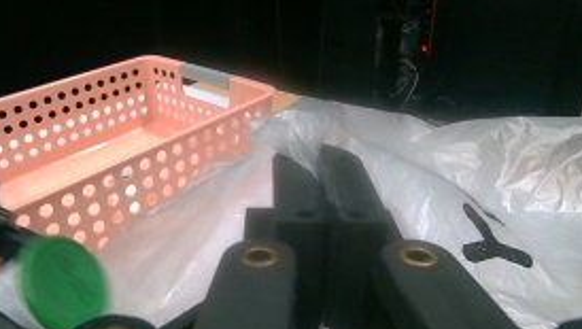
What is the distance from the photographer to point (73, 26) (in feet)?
3.79

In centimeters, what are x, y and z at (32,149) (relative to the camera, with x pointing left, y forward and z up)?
(26.5, 46.3, 1.5)

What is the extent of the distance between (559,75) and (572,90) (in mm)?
63

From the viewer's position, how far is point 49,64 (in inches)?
44.41

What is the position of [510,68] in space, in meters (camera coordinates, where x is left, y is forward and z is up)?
(-0.838, 1.791, 0.365)

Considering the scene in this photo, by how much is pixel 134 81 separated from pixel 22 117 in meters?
0.13

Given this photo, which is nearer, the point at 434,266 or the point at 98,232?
the point at 434,266

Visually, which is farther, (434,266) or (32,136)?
(32,136)

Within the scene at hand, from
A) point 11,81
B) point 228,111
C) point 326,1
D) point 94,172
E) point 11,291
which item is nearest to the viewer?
point 11,291

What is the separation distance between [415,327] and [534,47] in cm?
189.4

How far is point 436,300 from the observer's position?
6.4 centimetres

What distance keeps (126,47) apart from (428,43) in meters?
1.31

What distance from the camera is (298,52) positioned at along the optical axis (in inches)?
59.00

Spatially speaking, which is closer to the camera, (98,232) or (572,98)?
(98,232)

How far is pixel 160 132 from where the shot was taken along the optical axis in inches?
21.07

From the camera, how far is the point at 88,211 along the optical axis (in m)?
0.31

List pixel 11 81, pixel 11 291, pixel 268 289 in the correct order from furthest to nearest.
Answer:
1. pixel 11 81
2. pixel 11 291
3. pixel 268 289

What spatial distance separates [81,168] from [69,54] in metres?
0.83

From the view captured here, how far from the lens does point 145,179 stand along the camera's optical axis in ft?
1.12

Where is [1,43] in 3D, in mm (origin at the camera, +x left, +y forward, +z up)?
(655, 1016, 274)

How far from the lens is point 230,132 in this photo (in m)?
0.40

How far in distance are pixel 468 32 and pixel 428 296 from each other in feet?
6.72

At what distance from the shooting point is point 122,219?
13.17 inches
